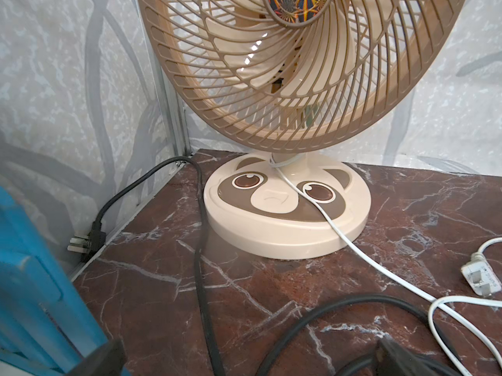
<question>lateral delta fingertips to the white plug at (476, 270)
In metres, please. Return JSON. Count right as positive.</question>
<answer>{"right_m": 0.204}</answer>
<question>Please give the three-axis offset from the jaws to the tan fan at (292, 57). In metres, please. Return JSON. Use signs: + is right and down and forward.</question>
<answer>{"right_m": 0.035, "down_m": -0.093, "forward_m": 0.168}</answer>
<question>Distance the end effector must still advance to draw level with the white plug at (476, 270)? In metres, please. Return JSON.</question>
<answer>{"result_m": 0.122}</answer>
